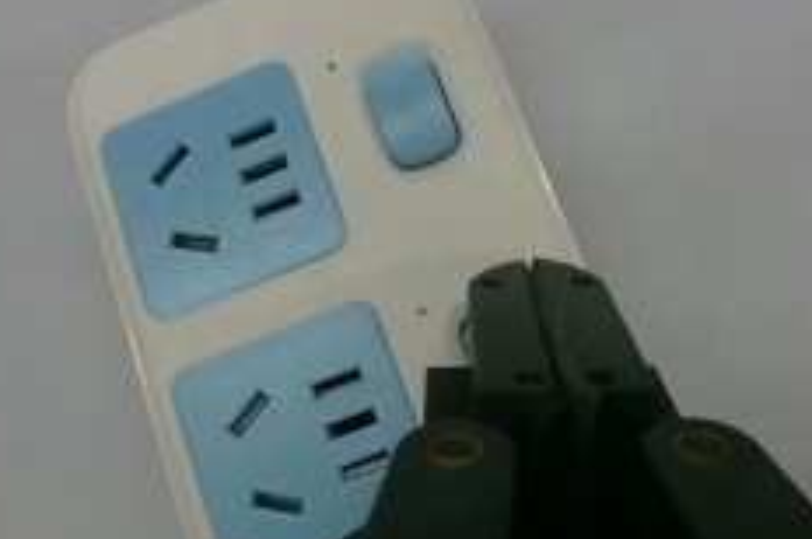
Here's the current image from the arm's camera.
Does nudging the blue rounded rocker switch on its right side, as the camera sees it, move it farther or closer, relative to the strip?
A: closer B: farther
Answer: A: closer
Is a small rightward camera yaw a good way to centre the strip?
A: no B: yes
Answer: A: no
With a dark bar growing down from the image's top, would the strip stay uncovered longer than the blue rounded rocker switch?
A: yes B: no
Answer: A: yes
